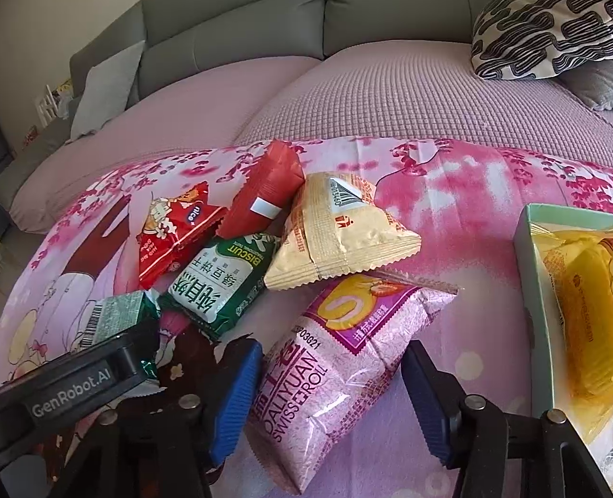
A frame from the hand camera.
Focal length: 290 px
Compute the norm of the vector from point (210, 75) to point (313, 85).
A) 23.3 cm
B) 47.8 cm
B)

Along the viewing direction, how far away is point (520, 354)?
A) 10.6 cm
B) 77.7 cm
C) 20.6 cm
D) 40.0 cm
A)

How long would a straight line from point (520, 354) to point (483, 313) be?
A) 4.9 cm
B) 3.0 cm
B)

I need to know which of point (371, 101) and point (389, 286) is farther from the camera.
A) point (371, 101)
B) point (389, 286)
A)

